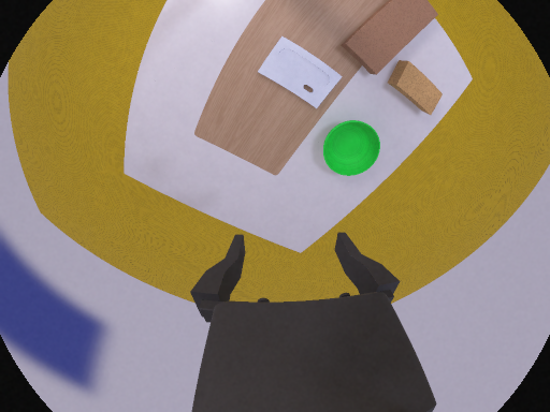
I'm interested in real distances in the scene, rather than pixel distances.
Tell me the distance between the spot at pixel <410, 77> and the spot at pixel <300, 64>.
0.234m

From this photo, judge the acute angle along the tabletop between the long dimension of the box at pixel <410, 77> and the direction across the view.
20 degrees

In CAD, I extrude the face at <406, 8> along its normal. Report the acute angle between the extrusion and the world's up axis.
0 degrees

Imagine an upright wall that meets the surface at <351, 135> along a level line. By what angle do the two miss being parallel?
88 degrees

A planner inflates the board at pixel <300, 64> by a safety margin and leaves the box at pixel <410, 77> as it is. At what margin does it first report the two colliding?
0.111m

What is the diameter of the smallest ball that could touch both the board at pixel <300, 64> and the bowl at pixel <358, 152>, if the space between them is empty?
0.054m

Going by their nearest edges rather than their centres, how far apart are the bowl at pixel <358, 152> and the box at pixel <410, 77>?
0.111m

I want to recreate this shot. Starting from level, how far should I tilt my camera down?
48 degrees

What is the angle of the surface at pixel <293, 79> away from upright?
90 degrees

